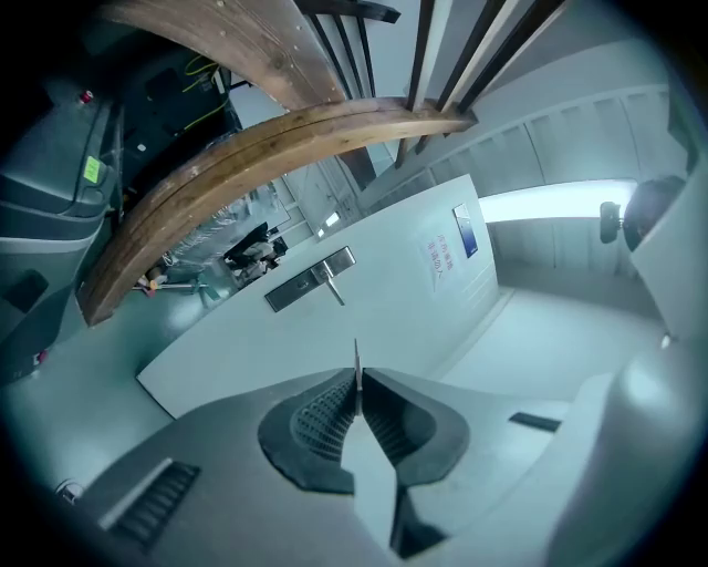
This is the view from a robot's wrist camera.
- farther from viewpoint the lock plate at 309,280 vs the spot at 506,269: spot at 506,269
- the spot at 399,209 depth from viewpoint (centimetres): 65.6
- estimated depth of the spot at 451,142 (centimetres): 97.3
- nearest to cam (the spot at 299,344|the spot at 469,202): spot at 299,344
